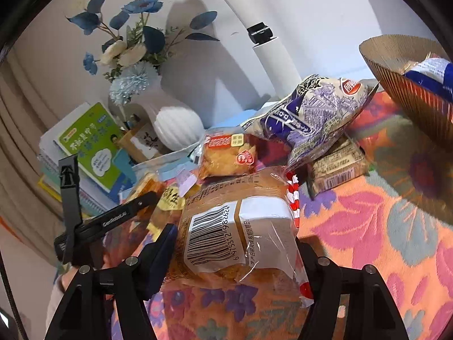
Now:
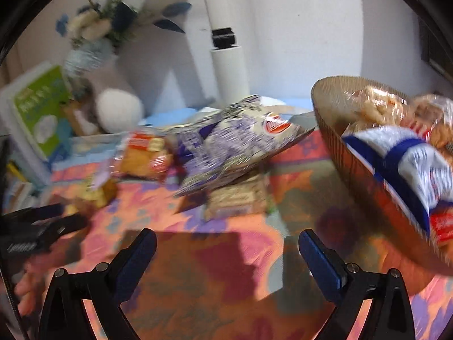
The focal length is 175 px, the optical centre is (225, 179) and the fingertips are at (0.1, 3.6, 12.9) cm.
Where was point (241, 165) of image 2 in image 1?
[337, 126]
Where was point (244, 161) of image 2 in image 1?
[339, 122]
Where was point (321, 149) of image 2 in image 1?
[385, 108]
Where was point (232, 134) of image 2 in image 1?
[320, 101]
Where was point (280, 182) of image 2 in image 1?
[366, 145]
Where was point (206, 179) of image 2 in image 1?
[312, 146]
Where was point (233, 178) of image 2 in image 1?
[329, 146]
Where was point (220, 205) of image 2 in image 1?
[326, 174]
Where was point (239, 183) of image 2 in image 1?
[333, 152]
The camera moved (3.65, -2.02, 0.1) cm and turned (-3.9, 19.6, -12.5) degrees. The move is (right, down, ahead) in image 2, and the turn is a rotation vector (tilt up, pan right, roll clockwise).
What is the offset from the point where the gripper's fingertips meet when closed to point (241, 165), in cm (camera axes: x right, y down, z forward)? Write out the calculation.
Same point in image 1: (337, 126)
Lens distortion: too large to triangulate
Depth by eye ≈ 11.8 cm
Right of the camera = (x − centre x) × depth / focal length = (241 − 225) × 11.8 / 175 = 1.1 cm
Down from the camera = (y − centre y) × depth / focal length = (165 − 179) × 11.8 / 175 = -0.9 cm
Offset = (right, down, depth) − fingertips = (1.1, -0.9, 11.8) − (0.1, 3.6, 12.9) = (1.0, -4.5, -1.1) cm
Would closing now pinch that exact spot? no
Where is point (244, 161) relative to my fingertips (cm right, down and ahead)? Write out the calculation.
Same point in image 1: (339, 122)
Lens distortion: too large to triangulate
Depth by eye ≈ 11.7 cm
Right of the camera = (x − centre x) × depth / focal length = (244 − 225) × 11.7 / 175 = 1.3 cm
Down from the camera = (y − centre y) × depth / focal length = (161 − 179) × 11.7 / 175 = -1.2 cm
Offset = (right, down, depth) − fingertips = (1.3, -1.2, 11.7) − (0.1, 3.6, 12.9) = (1.2, -4.8, -1.2) cm
Would closing now pinch that exact spot? no
